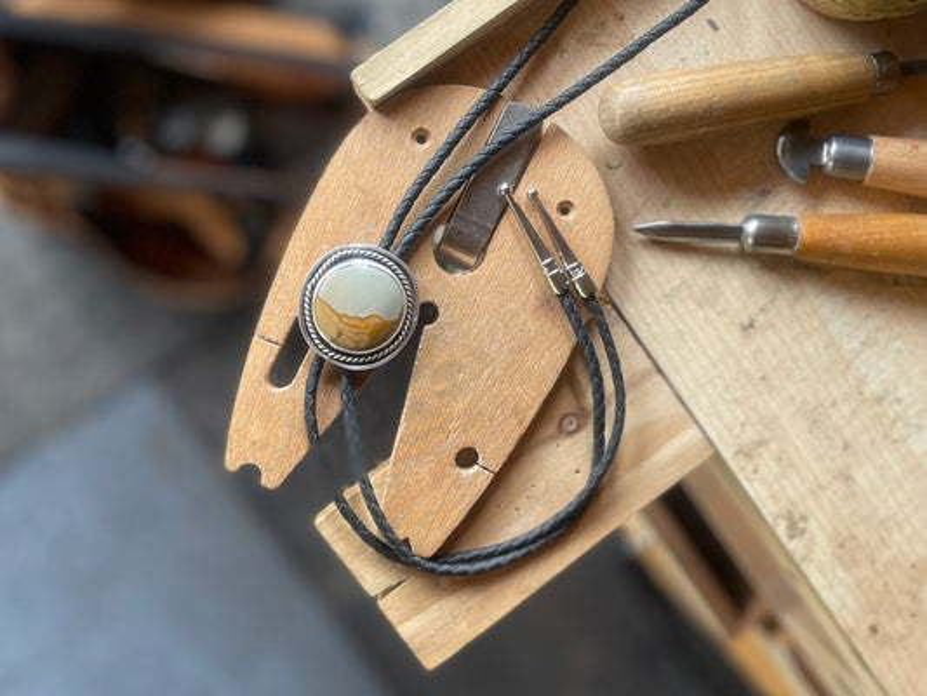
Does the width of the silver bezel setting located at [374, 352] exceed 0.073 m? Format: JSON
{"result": false}
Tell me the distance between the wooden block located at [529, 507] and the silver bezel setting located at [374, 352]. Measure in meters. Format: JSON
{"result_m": 0.076}
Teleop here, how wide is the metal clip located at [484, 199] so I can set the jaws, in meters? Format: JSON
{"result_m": 0.015}
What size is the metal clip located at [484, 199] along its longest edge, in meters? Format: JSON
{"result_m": 0.062}
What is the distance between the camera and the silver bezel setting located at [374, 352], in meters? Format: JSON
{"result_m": 0.460}
